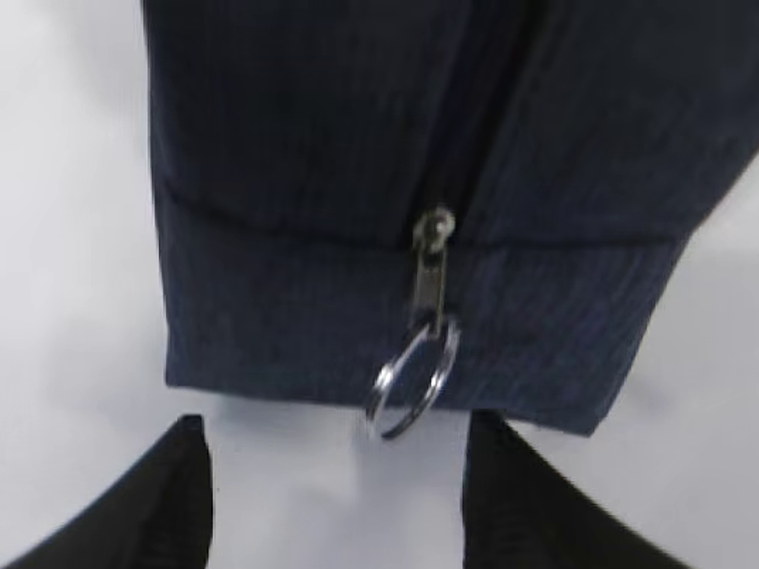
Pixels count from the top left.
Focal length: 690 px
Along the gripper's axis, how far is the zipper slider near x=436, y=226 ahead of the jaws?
Approximately 0.6 in
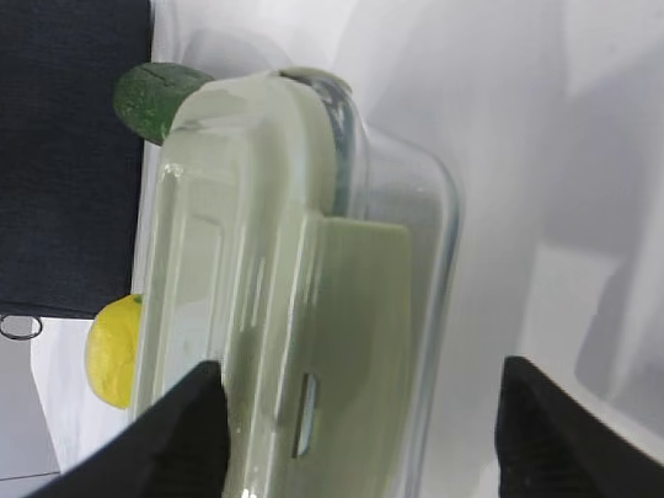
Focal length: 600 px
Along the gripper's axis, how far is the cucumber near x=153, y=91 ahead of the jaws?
Approximately 7.8 in
